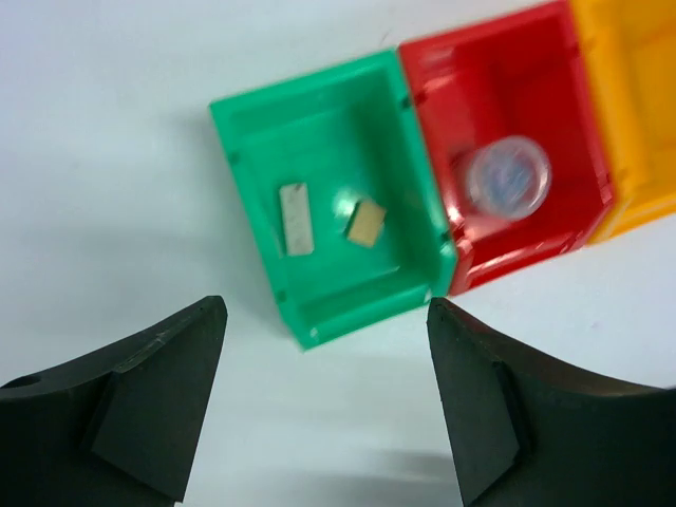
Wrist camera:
1. What's the difference between how far the spot at pixel (x=388, y=205) is and how far the spot at pixel (x=625, y=435) is from the camera?
It's 28.3 centimetres farther away.
2. Could you estimate how far the spot at pixel (x=621, y=82) is from the camera?
35.3 centimetres, roughly.
3. In this picture, how far from the camera is the spot at pixel (x=235, y=200)?
About 32.0 centimetres.
4. Depth estimate for the spot at pixel (x=115, y=214), please.
It's roughly 30.9 centimetres from the lens.
5. Please determine whether the spot at pixel (x=402, y=359) is closer to the camera than the spot at pixel (x=146, y=111). Reply YES or NO.
NO
